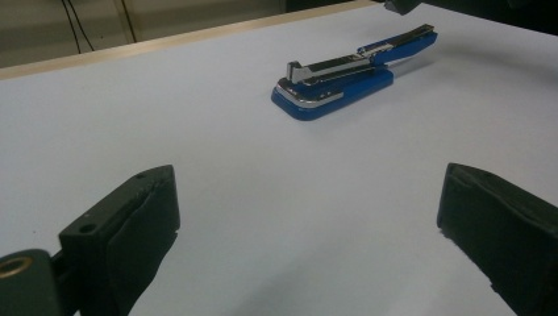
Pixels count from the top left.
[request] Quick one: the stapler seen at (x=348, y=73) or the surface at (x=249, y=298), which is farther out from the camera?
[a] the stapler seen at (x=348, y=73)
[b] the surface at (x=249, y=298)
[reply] a
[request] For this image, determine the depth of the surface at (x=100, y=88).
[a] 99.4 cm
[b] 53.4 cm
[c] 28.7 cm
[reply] c
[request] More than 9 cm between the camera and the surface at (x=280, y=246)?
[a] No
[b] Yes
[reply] b
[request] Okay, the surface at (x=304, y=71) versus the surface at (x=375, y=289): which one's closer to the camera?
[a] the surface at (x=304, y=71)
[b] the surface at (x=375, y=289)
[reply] b
